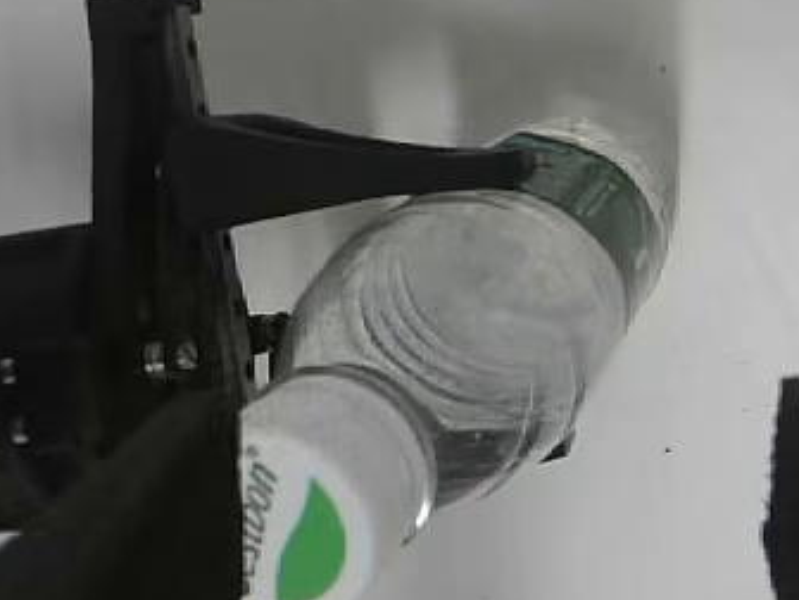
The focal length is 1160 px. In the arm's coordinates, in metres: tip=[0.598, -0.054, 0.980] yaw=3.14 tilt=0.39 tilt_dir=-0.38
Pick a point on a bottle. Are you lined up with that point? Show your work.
Bottle: at (448, 341)
Where the gripper would land: (775, 117)
Error right in the image: about -0.037 m
Error up in the image: about -0.017 m
Image right, in the arm's axes = (cos(yaw), sin(yaw)) = (cos(3.14), sin(3.14)) = (-1.000, 0.002)
Image up, in the arm's axes = (-sin(yaw), cos(yaw)) = (-0.002, -1.000)
Move = error right * image right + error up * image up = -0.037 * (-1.000, 0.002) + (-0.017) * (-0.002, -1.000) = (0.037, 0.017) m
New position = tip + move = (0.598, -0.054) + (0.037, 0.017) = (0.635, -0.037) m
Length of the move = sqrt(0.037^2 + 0.017^2) = 0.041 m
Lined up (within 0.02 m)? 0.041 >= 0.02, so no
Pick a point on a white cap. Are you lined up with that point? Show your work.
White cap: at (336, 465)
Where the gripper would land: (775, 117)
Error right in the image: about -0.036 m
Error up in the image: about -0.020 m
Image right, in the arm's axes = (cos(yaw), sin(yaw)) = (cos(3.14), sin(3.14)) = (-1.000, 0.002)
Image up, in the arm's axes = (-sin(yaw), cos(yaw)) = (-0.002, -1.000)
Move = error right * image right + error up * image up = -0.036 * (-1.000, 0.002) + (-0.020) * (-0.002, -1.000) = (0.036, 0.020) m
New position = tip + move = (0.598, -0.054) + (0.036, 0.020) = (0.634, -0.034) m
Length of the move = sqrt(0.036^2 + 0.020^2) = 0.041 m
Lined up (within 0.02 m)? 0.041 >= 0.02, so no
